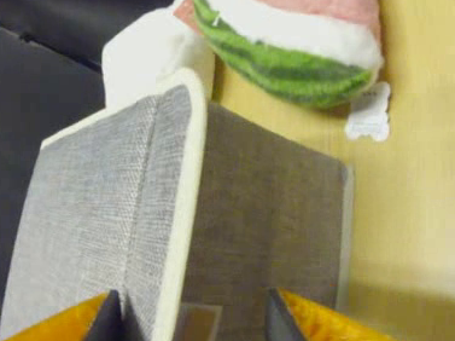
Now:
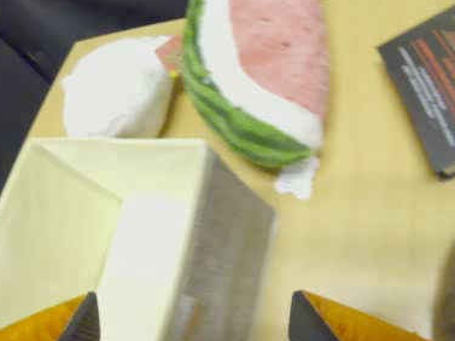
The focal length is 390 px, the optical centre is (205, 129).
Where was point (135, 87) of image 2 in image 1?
[165, 58]
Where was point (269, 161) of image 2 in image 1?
[318, 99]
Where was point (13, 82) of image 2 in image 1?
[90, 94]
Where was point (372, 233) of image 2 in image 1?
out of view
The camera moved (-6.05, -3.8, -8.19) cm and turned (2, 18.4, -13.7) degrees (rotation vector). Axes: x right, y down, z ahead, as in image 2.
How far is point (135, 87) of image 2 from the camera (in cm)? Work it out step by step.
Same point in image 1: (165, 58)
Lens distortion: too large to triangulate
Depth by eye: about 44.8 cm
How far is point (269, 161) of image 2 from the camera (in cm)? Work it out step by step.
Same point in image 1: (318, 99)
Lens distortion: too large to triangulate
Depth by eye: about 35.3 cm
